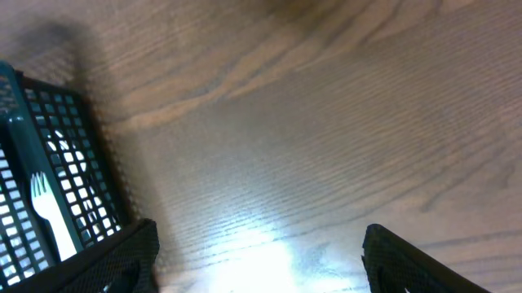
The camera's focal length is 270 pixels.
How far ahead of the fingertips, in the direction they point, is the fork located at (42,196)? 0.173 m.
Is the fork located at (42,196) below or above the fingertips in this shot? Above.
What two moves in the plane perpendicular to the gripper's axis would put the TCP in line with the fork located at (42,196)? Left by 0.246 m / down by 0.105 m.
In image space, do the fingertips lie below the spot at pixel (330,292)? No.
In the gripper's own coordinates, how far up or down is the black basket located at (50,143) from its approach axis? Down by 0.025 m.
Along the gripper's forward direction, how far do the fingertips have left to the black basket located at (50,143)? 0.141 m.
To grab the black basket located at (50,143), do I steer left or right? Left.
